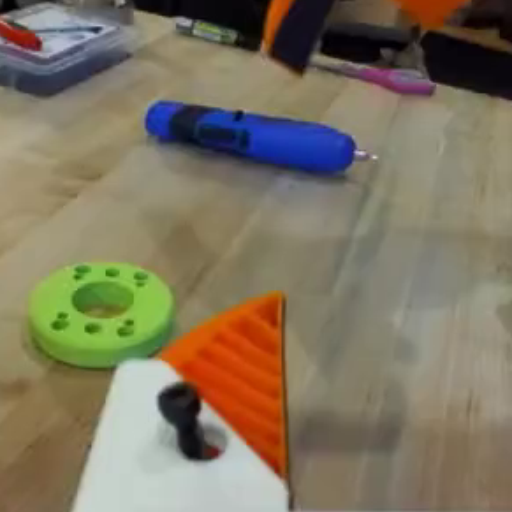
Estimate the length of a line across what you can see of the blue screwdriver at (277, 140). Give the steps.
Actual size ~ 23.6 cm
Edge pixels: (147, 117), (373, 158)
Size in the image = sqrt((373 - 147)**2 + (158 - 117)**2) = 230 px
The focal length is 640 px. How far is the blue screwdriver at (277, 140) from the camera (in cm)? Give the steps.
Depth = focal length * actual size / size in the image = 640 * 23.6 / 230 = 65.7 cm
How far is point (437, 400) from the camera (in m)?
0.404
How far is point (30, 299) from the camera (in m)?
0.394
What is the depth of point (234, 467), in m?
0.130
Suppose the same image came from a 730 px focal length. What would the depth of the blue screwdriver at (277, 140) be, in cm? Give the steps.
Depth = focal length * actual size / size in the image = 730 * 23.6 / 230 = 74.9 cm
